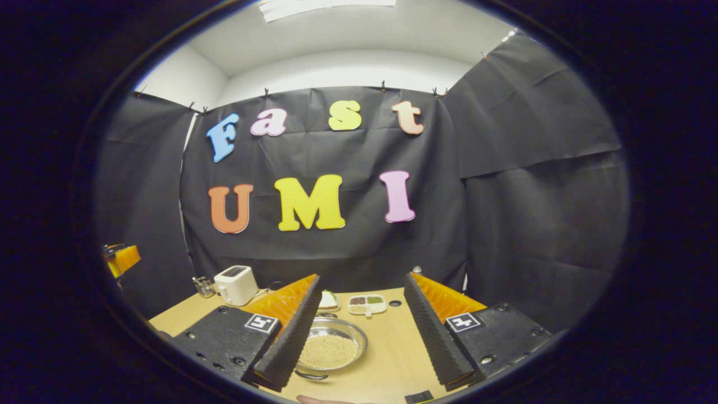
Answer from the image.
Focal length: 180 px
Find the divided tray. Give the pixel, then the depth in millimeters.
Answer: column 368, row 304, 658mm
